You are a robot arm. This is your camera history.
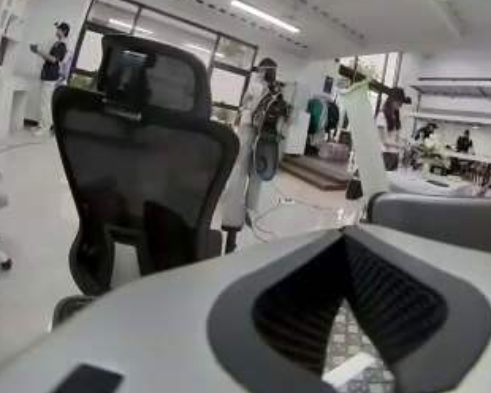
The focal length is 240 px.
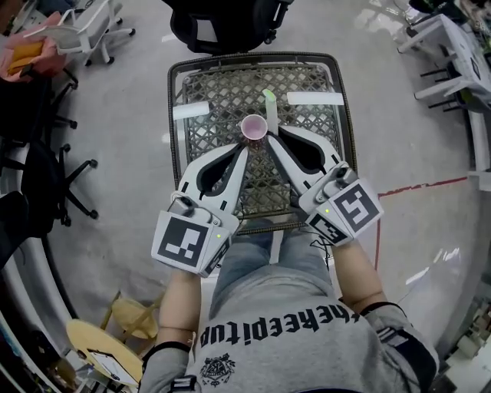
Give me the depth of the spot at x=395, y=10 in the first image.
6.6 ft
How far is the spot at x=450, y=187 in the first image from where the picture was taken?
4.2 ft
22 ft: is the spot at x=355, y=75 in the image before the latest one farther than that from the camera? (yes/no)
no
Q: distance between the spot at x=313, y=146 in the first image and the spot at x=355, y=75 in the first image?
6.2 ft
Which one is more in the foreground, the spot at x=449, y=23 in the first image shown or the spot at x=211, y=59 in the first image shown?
the spot at x=449, y=23 in the first image shown
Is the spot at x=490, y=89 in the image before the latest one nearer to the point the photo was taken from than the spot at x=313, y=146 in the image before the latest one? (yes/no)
yes
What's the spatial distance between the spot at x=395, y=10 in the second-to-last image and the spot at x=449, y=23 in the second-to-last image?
2.6 ft
